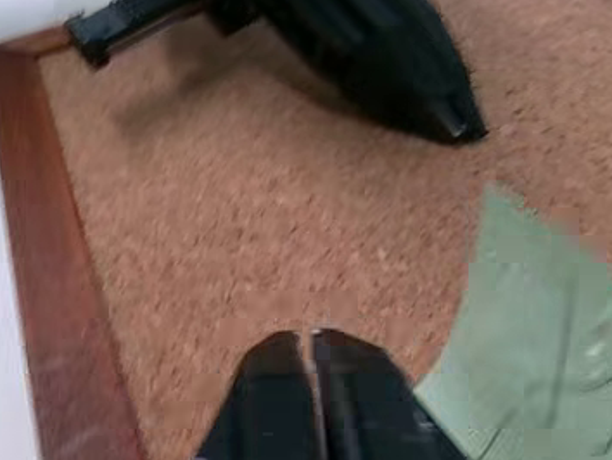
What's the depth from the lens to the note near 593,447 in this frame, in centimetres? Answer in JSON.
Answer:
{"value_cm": 10.7}
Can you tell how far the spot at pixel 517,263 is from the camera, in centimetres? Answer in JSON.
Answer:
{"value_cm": 14.3}
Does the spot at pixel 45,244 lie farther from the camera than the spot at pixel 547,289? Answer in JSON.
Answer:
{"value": true}
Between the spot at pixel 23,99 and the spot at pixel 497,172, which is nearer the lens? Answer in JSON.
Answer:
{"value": "spot at pixel 497,172"}
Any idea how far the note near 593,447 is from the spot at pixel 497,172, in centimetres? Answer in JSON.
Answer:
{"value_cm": 7.6}
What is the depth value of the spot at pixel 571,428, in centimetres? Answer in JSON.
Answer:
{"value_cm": 11.0}
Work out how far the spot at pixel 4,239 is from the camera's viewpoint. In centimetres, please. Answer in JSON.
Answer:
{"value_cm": 17.6}
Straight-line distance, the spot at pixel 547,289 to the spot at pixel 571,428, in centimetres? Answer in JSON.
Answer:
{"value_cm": 3.3}
